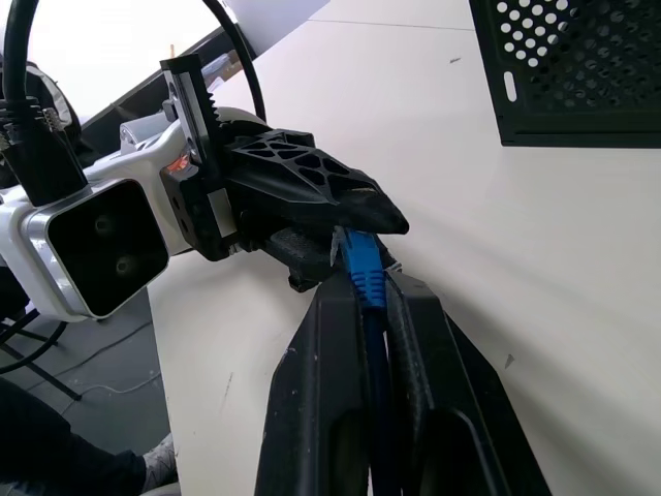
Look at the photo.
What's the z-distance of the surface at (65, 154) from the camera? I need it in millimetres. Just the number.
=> 139
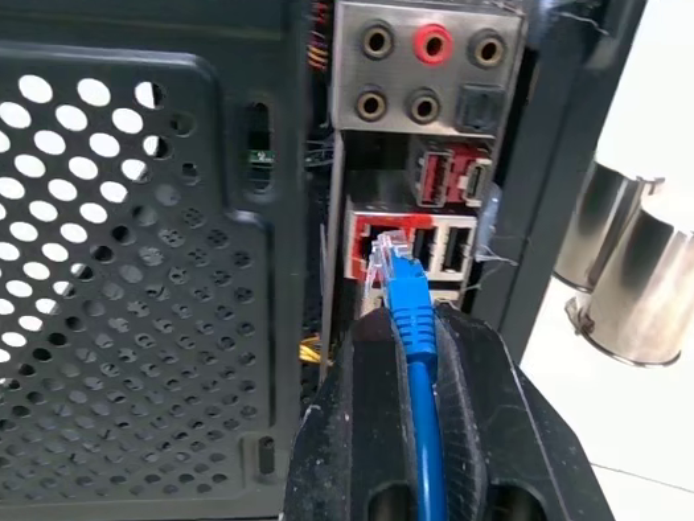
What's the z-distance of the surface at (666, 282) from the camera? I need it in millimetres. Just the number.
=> 274
